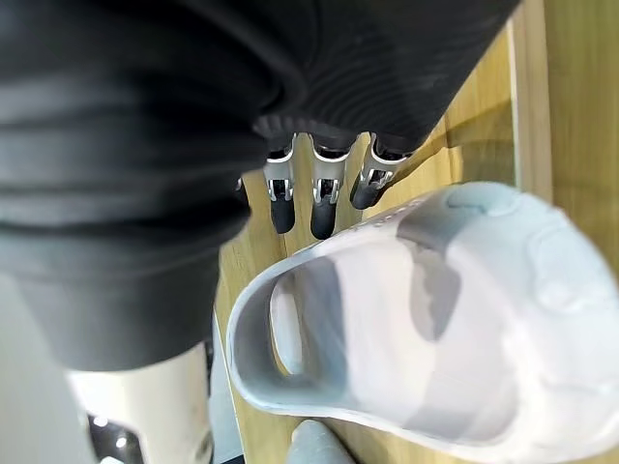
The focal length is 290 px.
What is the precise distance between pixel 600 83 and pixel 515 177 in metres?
0.06

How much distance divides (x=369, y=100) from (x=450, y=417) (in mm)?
117

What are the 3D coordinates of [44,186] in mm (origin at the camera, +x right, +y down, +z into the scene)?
(-35, -8, 39)

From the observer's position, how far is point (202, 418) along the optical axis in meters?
0.06

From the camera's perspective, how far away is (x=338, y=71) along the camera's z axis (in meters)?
0.06

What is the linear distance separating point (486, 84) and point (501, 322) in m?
0.07

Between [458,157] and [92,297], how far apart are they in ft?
0.39

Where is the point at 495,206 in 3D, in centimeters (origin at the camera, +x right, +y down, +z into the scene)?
(6.3, -1.2, 9.5)

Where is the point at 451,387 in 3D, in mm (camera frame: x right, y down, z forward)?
(57, 55, 112)

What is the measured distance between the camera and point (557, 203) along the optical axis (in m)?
0.12

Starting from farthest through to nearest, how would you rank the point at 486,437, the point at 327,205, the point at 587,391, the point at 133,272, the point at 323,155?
the point at 327,205
the point at 323,155
the point at 486,437
the point at 587,391
the point at 133,272

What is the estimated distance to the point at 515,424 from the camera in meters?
0.09

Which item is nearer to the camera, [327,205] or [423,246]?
[423,246]

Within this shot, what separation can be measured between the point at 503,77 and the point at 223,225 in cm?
8.8

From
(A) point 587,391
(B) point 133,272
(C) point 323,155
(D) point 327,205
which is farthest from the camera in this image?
(D) point 327,205

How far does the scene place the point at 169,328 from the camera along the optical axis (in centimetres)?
5.1

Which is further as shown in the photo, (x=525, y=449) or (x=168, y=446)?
(x=525, y=449)

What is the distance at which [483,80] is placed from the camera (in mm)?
88

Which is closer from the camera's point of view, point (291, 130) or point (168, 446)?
point (168, 446)

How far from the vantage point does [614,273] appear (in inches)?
4.98

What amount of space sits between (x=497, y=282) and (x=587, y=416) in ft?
0.14

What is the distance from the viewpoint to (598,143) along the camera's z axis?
11.1 cm

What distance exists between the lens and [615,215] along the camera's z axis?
0.12 m
